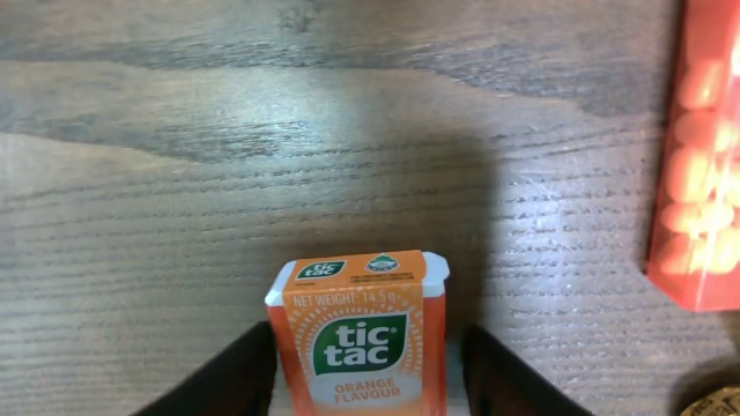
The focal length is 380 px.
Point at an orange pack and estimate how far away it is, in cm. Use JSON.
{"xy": [355, 305], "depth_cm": 7.6}
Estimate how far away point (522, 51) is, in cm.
7.4
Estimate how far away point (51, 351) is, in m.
0.10
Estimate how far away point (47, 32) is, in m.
0.08
